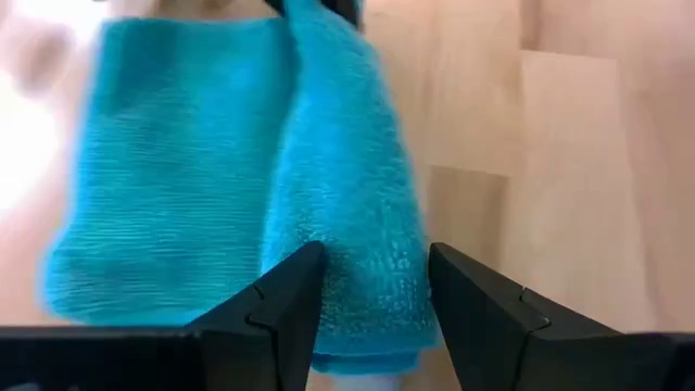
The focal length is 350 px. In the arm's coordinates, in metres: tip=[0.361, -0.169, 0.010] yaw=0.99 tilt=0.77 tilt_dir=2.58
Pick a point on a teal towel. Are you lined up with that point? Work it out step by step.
Teal towel: at (242, 161)
Going straight down, the gripper lands at: (383, 260)
Error right in the image ≈ -0.051 m
Error up in the image ≈ 0.039 m
Image right, in the arm's axes = (cos(yaw), sin(yaw)) = (cos(0.99), sin(0.99)) = (0.549, 0.836)
Image up, in the arm's axes = (-sin(yaw), cos(yaw)) = (-0.836, 0.549)
Move = error right × image right + error up × image up = -0.051 × (0.549, 0.836) + 0.039 × (-0.836, 0.549) = (-0.061, -0.021) m
Target = tip + move = (0.361, -0.169) + (-0.061, -0.021) = (0.300, -0.190) m
Distance to move = √((-0.061)² + (-0.021)²) = 0.065 m
Lined up (within 0.02 m)? 0.065 ≥ 0.02, so no
